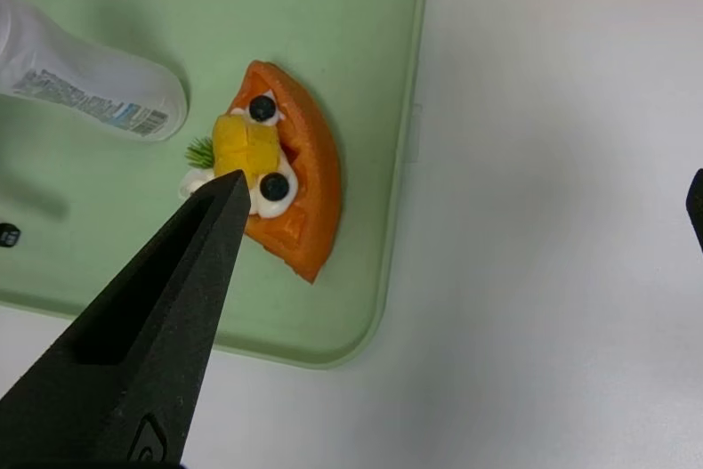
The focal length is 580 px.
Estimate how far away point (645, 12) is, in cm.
28.0
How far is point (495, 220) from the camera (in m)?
0.29
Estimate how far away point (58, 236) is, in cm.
35.3
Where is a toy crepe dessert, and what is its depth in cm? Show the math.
Position in the image: (271, 137)
Edges: (216, 121), (340, 206)
Size in pixels = √((340 - 216)² + (206 - 121)²) = 150 px
Actual size ≈ 7.0 cm
Distance from the camera = focal length · actual size / size in pixels = 580 · 7.0 / 150 = 27.1 cm
